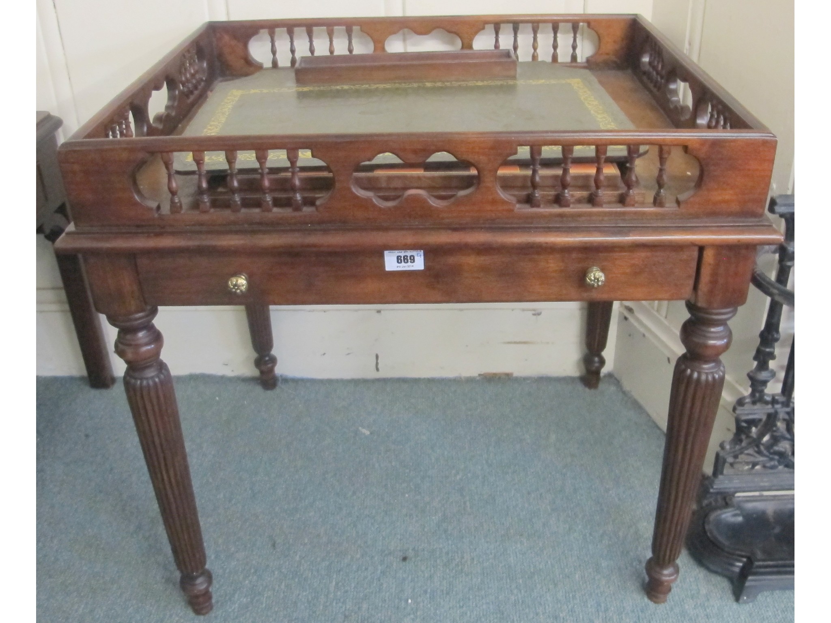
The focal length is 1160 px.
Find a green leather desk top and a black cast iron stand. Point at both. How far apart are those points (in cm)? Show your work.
Green leather desk top: pixel (405, 108), depth ~ 148.7 cm
Black cast iron stand: pixel (754, 461), depth ~ 163.8 cm
Offset across the image ~ 68.2 cm
Depth offset = 163.8 - 148.7 = 15.1 cm
Distance = sqrt(offset across the image**2 + depth offset**2) = sqrt(68.2**2 + 15.1**2) = 69.9 cm
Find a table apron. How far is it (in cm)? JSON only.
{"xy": [419, 286], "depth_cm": 138.9}
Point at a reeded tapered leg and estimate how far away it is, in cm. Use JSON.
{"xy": [163, 449], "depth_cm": 147.8}
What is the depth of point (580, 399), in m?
2.05
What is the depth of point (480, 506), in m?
1.77
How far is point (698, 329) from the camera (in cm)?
139.7
